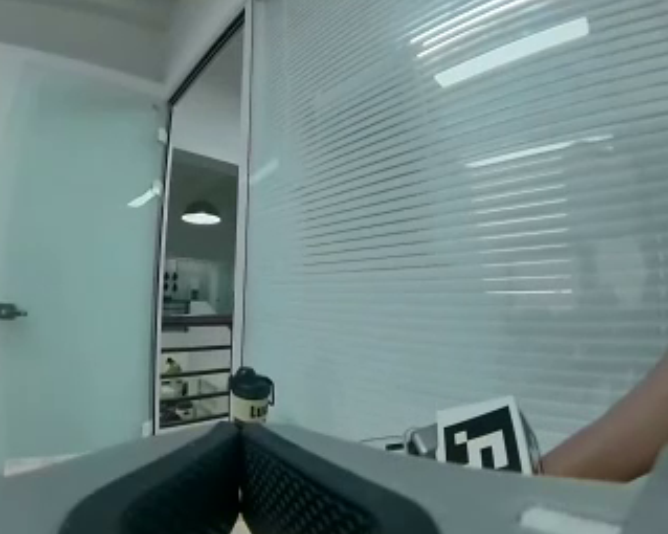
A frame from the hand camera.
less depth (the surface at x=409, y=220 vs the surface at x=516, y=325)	The surface at x=516, y=325
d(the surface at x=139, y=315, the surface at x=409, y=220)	148 cm
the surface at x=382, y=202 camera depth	70 cm
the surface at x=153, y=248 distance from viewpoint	155 cm
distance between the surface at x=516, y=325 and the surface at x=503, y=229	16 cm
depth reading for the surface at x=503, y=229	55 cm
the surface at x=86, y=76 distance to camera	127 cm
